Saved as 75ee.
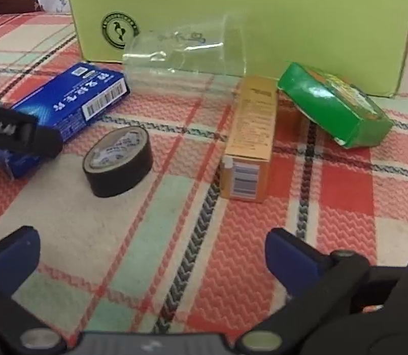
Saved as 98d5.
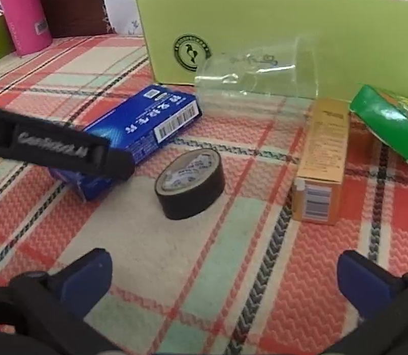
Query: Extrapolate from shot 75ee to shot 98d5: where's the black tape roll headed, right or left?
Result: right
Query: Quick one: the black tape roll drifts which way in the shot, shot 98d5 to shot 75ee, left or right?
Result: left
